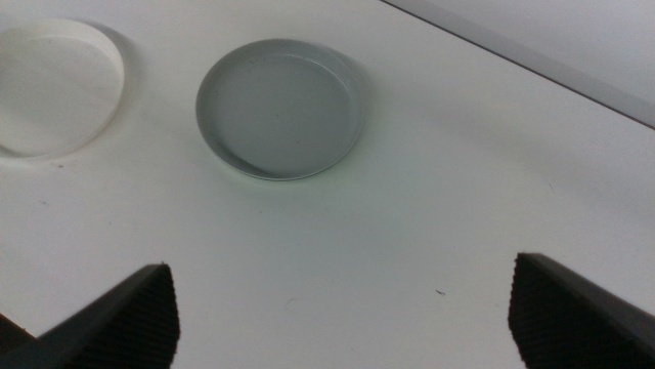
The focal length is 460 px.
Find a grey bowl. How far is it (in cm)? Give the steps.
Pixel: (281, 107)
Edge pixels: (195, 110), (364, 110)
Span in pixels = 364 - 195 = 169 px
Physical span ≈ 18.6 cm
Distance = focal length · physical span / span in pixels = 460 · 18.6 / 169 = 50.6 cm
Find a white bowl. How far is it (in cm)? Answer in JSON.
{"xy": [51, 86], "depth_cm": 51.6}
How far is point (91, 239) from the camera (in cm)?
45.5
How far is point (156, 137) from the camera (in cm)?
50.1
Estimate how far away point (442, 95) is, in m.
0.548
